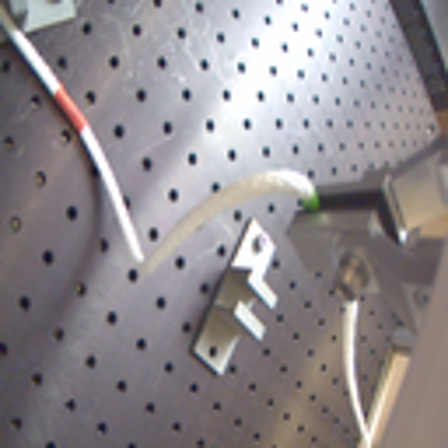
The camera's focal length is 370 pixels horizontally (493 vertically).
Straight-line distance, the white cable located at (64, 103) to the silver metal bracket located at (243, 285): 15.3cm.
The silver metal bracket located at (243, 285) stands 2.9cm high.
